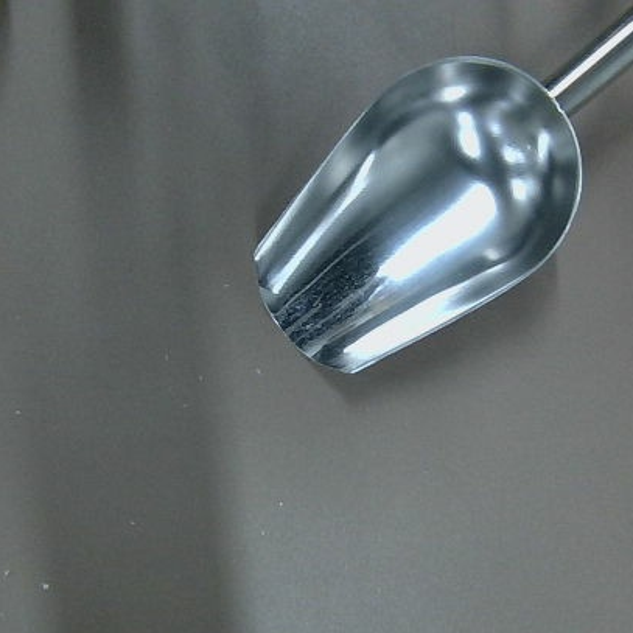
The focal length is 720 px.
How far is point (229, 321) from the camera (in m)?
0.335
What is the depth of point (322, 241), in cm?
31.3
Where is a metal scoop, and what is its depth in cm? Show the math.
Location: (423, 210)
Opposite edges: (409, 75), (562, 239)
Apparent span = sqrt((562 - 409)**2 + (239 - 75)**2) = 224 px
True span ~ 9.2 cm
Distance = focal length * true span / apparent span = 720 * 9.2 / 224 = 29.6 cm
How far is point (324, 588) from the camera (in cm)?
33.7
